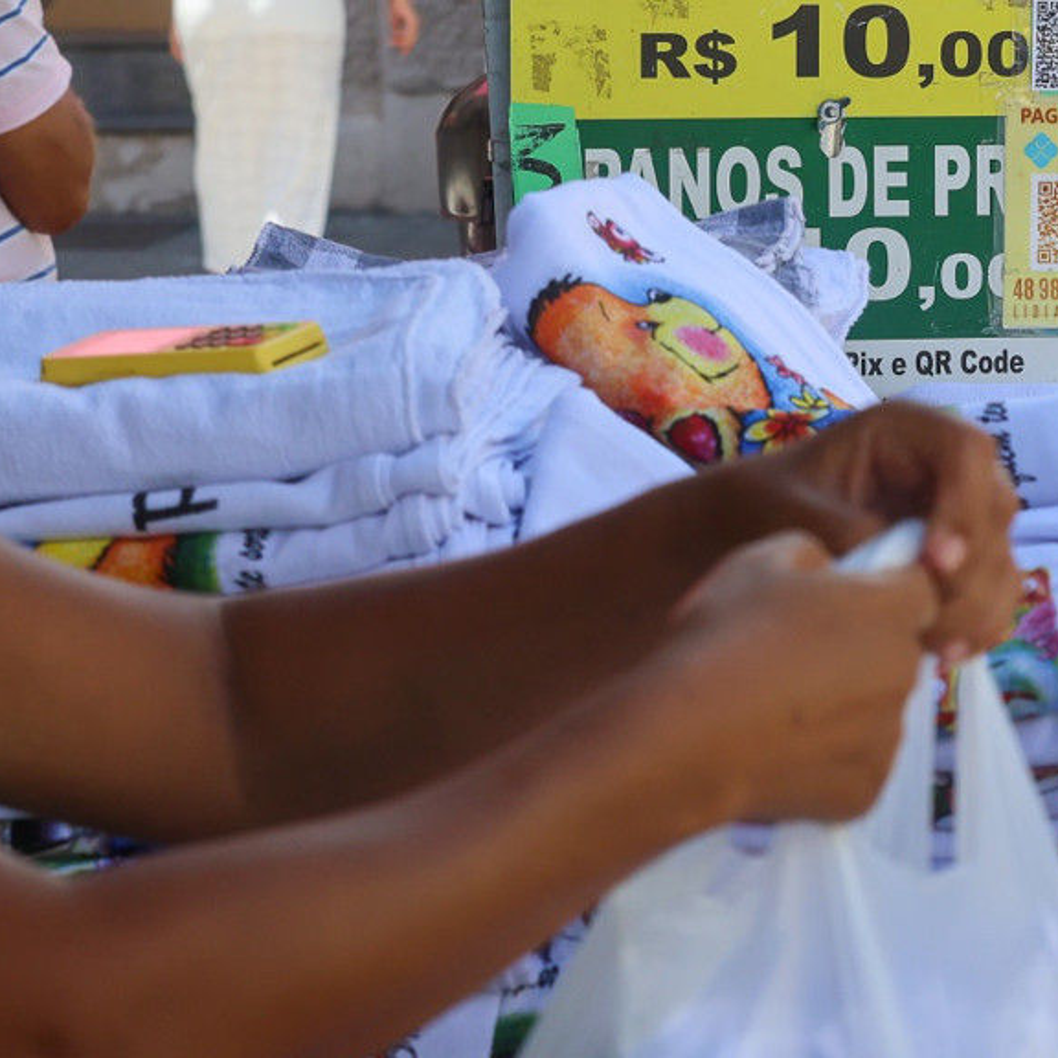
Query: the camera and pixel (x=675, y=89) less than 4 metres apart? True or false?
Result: true
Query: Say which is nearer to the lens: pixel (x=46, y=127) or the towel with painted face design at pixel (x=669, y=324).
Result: towel with painted face design at pixel (x=669, y=324)
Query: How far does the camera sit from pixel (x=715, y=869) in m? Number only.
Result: 1.72
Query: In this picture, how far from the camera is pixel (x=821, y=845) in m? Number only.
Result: 1.68
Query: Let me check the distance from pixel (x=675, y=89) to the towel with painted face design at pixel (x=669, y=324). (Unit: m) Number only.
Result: 1.01
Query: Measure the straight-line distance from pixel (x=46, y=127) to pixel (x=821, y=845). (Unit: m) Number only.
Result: 1.49
